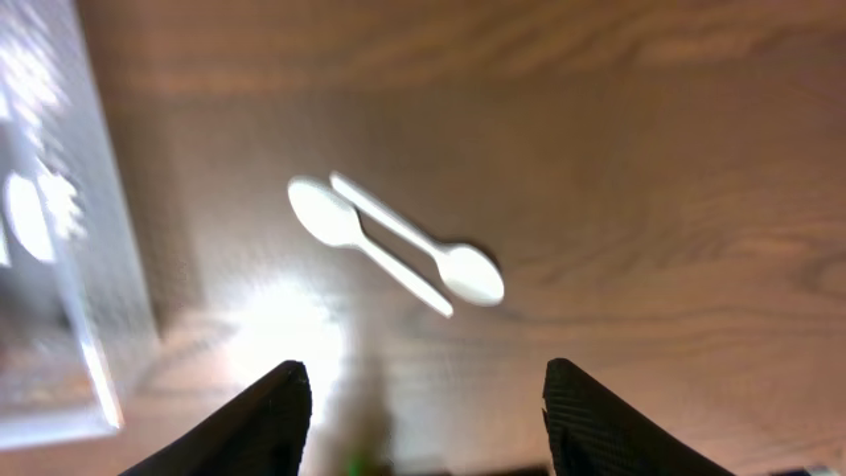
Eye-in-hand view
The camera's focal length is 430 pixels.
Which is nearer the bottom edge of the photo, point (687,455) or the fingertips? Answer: Point (687,455) is nearer the bottom of the photo than the fingertips.
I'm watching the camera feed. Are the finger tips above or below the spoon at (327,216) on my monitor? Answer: In the picture, the finger tips are below the spoon at (327,216).
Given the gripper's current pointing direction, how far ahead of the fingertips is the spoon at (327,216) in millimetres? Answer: 244 mm from the fingertips.
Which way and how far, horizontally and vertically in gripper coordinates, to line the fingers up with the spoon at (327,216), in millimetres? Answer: Move the gripper 75 mm to the left and 56 mm down.
